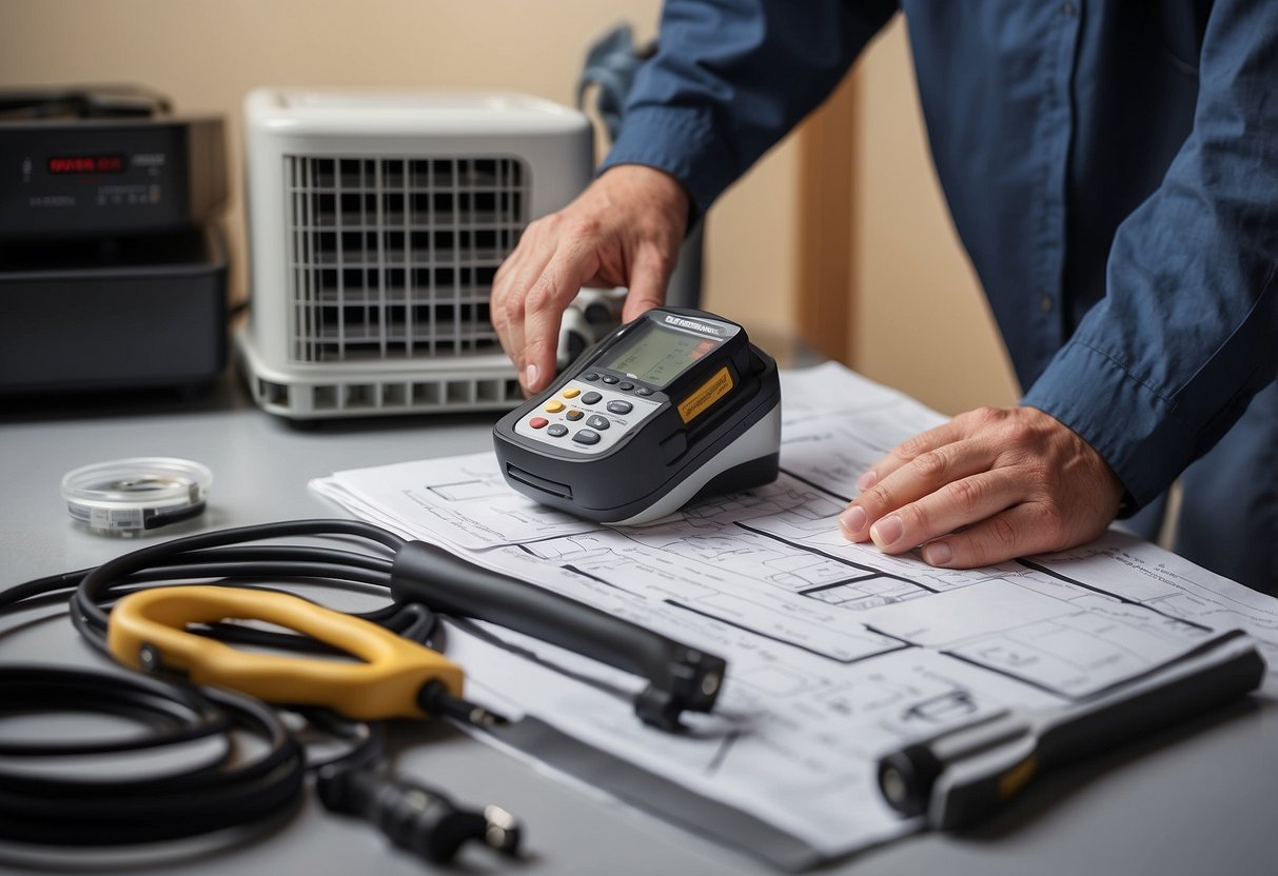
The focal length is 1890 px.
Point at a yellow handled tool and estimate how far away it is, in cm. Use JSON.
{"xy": [287, 677], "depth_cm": 88.0}
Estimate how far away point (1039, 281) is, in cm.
146.4
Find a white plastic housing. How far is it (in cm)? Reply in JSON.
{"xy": [392, 241], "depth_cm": 133.2}
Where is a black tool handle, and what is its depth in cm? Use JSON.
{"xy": [1050, 742], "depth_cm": 85.8}
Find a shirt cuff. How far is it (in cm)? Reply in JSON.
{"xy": [1116, 420], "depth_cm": 110.5}
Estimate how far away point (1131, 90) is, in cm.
139.5
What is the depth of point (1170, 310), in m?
1.115
